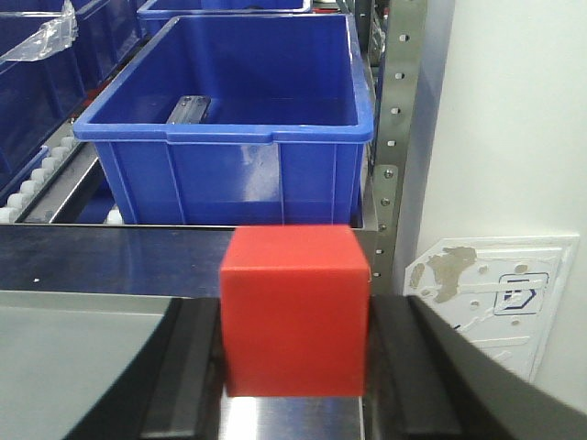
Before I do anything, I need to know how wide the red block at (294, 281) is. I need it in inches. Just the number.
1.3
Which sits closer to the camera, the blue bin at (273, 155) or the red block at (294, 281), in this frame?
red block
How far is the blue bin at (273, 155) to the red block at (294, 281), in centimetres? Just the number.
45.4
